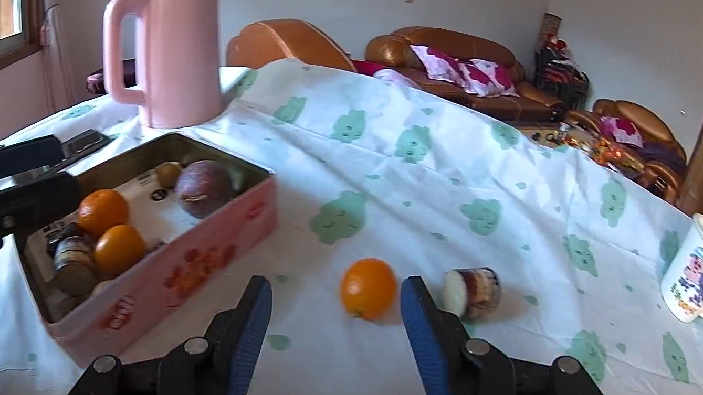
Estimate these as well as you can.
### Scanning the photo from top to bottom, do you reach the tall pink plastic kettle before the orange seen at (369, 283)?
(A) yes
(B) no
(A)

### Suppose a straight sweep across the picture passes the orange seen at (369, 283) and then the tall pink plastic kettle. Does it end on the right or left side?
(A) right
(B) left
(B)

### In a left-right flipped copy of this picture, which side would the orange seen at (369, 283) be on relative to the tall pink plastic kettle, right or left?
(A) left
(B) right
(A)

### First claim: the orange seen at (369, 283) is closer to the camera than the tall pink plastic kettle. Second claim: the tall pink plastic kettle is closer to the camera than the orange seen at (369, 283). Which should be accepted, the first claim or the second claim?
(A) the first claim
(B) the second claim
(A)

